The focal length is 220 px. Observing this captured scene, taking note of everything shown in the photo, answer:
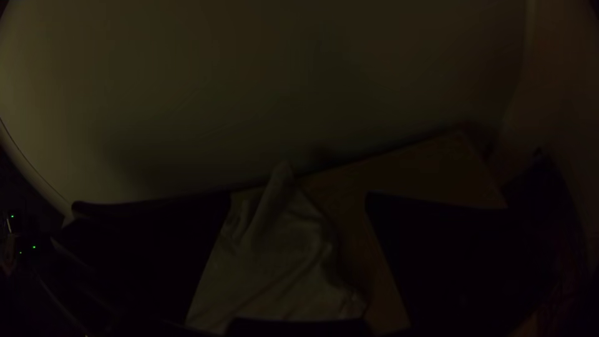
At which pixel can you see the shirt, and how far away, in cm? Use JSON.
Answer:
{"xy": [281, 256], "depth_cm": 31.2}

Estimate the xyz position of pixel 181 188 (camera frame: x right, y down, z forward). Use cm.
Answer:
(-29.4, 11.5, 47.3)

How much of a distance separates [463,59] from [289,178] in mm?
402

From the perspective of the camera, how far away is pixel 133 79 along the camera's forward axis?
0.866ft

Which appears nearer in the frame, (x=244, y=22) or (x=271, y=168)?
(x=244, y=22)

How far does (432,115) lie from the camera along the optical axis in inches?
14.82

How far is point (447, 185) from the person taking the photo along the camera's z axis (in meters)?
0.292

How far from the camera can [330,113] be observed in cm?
35.8

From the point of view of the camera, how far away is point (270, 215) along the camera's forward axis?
1.200 feet

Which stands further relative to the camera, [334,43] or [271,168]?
[271,168]

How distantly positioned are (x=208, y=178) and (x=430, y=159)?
45.9 centimetres

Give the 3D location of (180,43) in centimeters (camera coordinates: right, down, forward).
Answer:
(-16.5, -13.7, 24.3)

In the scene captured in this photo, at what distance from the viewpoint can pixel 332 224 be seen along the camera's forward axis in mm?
324

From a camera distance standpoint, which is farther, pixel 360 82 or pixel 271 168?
pixel 271 168

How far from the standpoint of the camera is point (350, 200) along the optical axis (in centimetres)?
34.3

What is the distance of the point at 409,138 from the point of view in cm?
41.3

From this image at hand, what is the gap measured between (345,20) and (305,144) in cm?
23.2

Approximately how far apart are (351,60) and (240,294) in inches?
16.16
